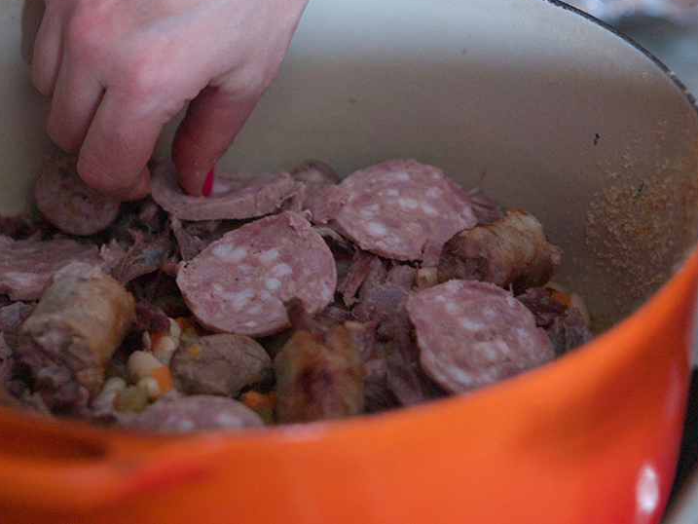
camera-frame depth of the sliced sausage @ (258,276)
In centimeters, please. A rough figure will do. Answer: 46
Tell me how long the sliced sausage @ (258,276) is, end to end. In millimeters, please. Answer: 59
